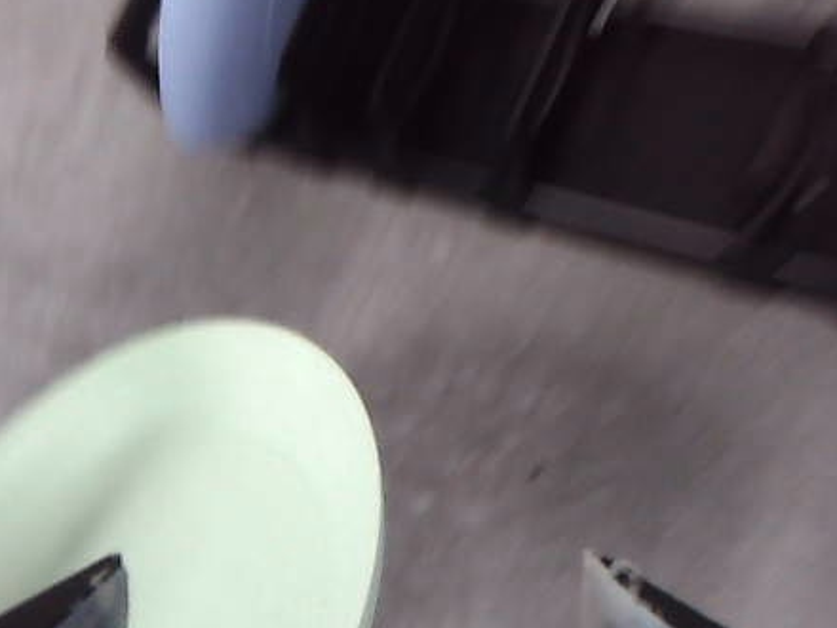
Operator: How far past the fingertips, in the pointing direction, is the green plate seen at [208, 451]?
(A) 8.5 centimetres
(B) 17.1 centimetres
(C) 2.1 centimetres
(D) 4.3 centimetres
Robot: (B)
Operator: What about the black rack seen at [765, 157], within 60 centimetres of the jaw tips?
(A) No
(B) Yes
Robot: (B)
Operator: Would you say the green plate is left or right of the gripper?
(A) left
(B) right
Robot: (A)
